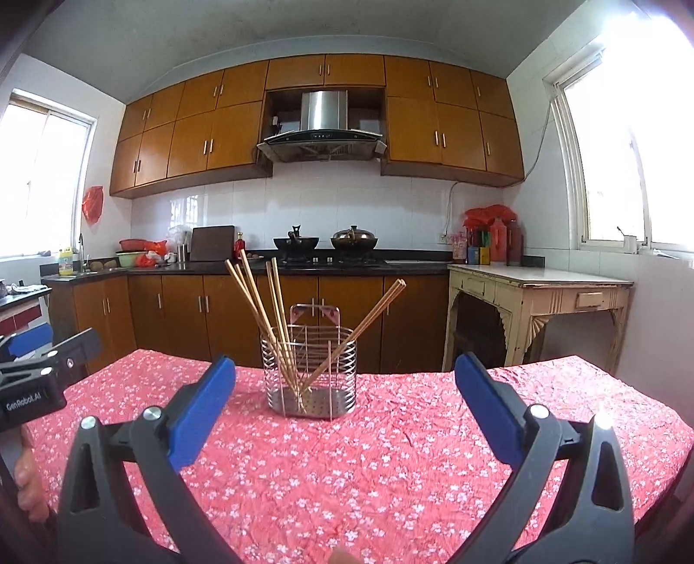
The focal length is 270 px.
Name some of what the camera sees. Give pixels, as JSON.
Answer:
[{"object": "holder", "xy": [307, 370]}]

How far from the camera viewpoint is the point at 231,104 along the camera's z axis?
1.534 meters

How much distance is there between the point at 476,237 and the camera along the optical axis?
1880 mm

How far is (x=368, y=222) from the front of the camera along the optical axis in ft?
6.579

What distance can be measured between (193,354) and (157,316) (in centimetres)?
38.6

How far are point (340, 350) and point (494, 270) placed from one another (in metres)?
0.994

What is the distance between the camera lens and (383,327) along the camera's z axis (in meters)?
1.538

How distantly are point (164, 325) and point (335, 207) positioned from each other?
5.098 feet

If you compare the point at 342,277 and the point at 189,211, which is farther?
the point at 189,211

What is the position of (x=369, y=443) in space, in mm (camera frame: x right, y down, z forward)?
(32, 218, 316)

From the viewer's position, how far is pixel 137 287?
4.963 feet

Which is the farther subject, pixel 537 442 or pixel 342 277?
pixel 342 277

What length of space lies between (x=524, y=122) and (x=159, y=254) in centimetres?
319.2

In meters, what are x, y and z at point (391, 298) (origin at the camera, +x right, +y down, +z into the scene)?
(0.060, 0.020, 0.349)

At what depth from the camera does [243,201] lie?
1.992 m

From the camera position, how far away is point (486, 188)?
195.6 centimetres

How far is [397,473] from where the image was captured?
254 mm

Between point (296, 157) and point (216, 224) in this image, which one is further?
point (216, 224)
